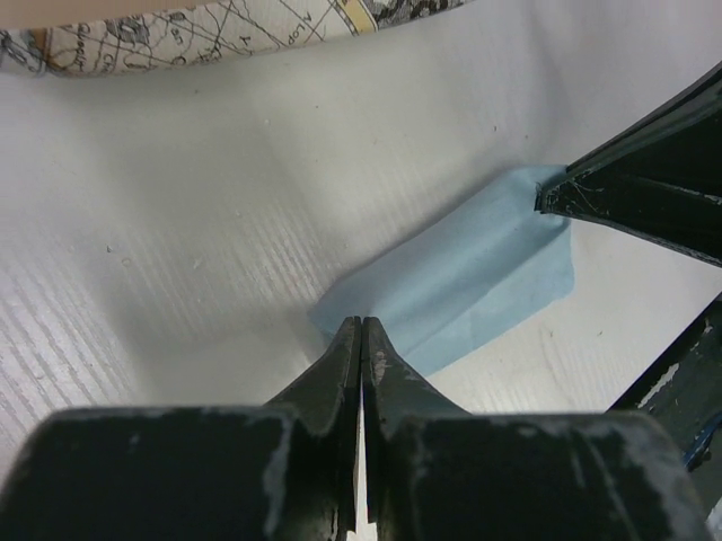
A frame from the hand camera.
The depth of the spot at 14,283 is 12.3 cm.
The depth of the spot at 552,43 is 22.0 cm.
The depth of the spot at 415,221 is 18.5 cm.
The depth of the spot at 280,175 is 15.8 cm.
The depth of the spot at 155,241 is 13.9 cm.
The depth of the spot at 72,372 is 13.0 cm.
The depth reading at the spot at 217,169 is 14.7 cm.
